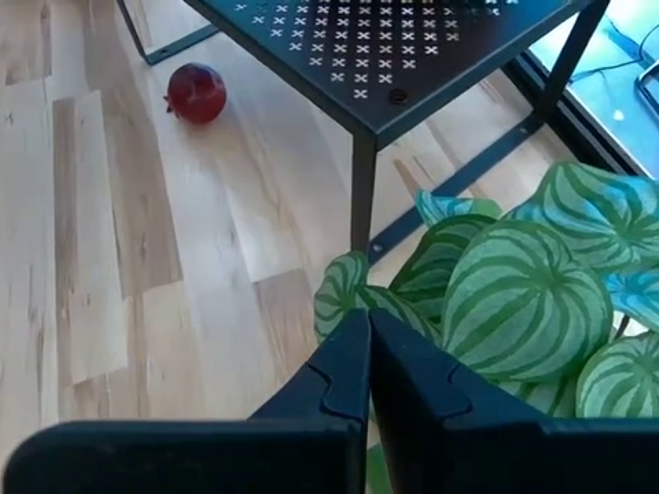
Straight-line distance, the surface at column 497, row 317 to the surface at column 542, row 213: 51 millimetres.
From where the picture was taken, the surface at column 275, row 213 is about 342 millimetres away.
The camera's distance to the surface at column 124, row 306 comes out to 305 millimetres.
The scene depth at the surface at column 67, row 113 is 408 millimetres.
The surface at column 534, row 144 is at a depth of 368 millimetres.
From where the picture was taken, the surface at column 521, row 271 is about 157 millimetres away.
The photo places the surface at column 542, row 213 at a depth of 180 millimetres.
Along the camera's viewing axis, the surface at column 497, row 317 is 159 millimetres out.
